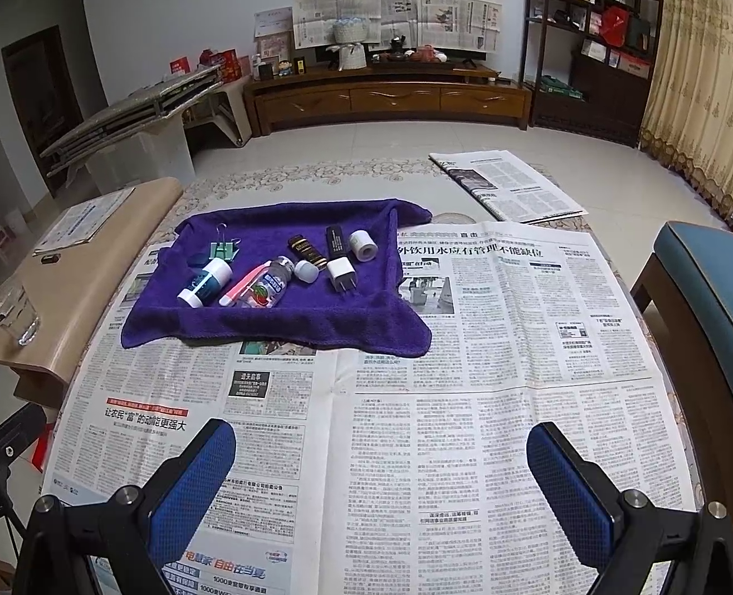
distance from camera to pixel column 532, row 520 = 21.6 cm
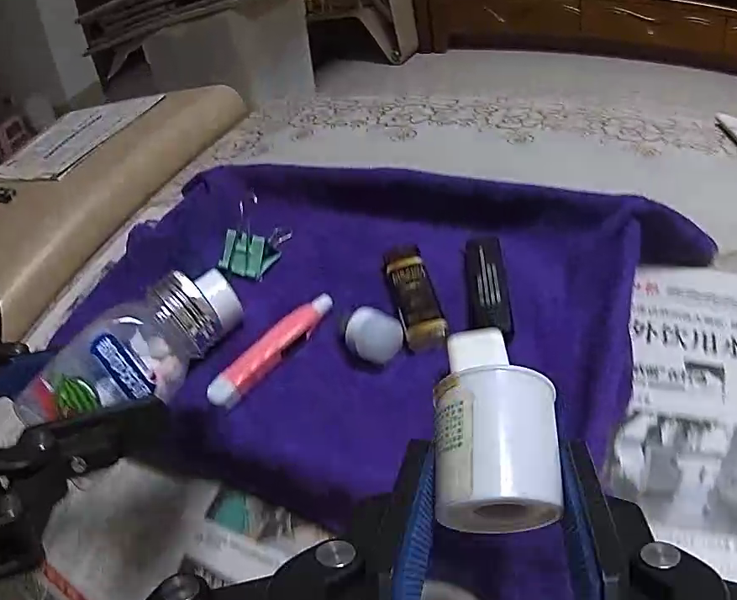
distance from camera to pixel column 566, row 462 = 10.2 cm
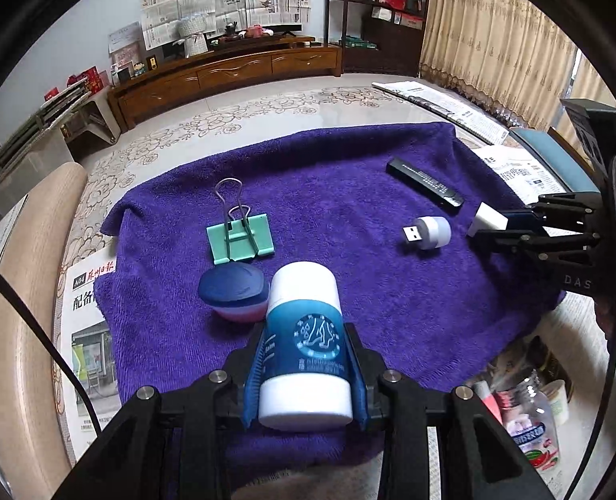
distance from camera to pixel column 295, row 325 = 9.3 cm
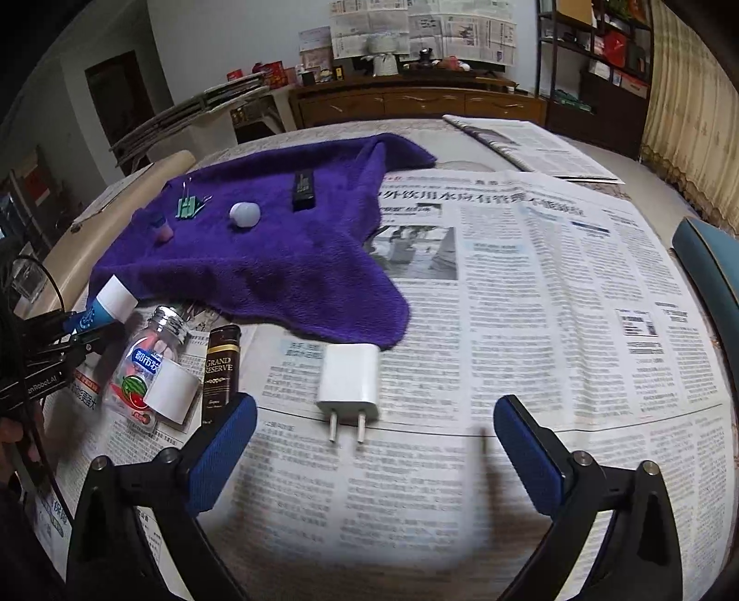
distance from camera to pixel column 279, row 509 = 10.7 cm
